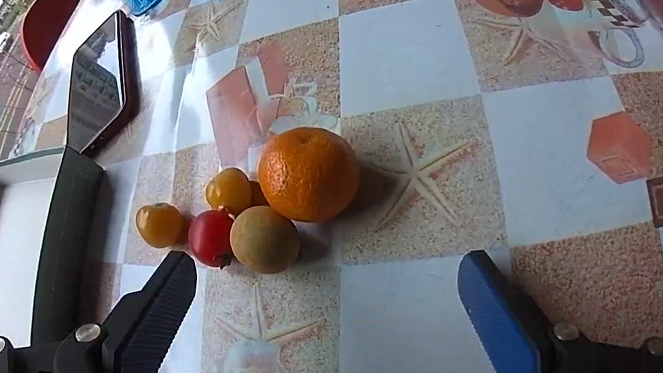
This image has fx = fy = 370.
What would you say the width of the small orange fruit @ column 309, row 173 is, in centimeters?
3.7 centimeters

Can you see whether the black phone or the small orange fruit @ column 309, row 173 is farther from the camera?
The black phone

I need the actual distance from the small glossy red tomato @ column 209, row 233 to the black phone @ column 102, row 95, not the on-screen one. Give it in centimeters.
18.0 centimeters

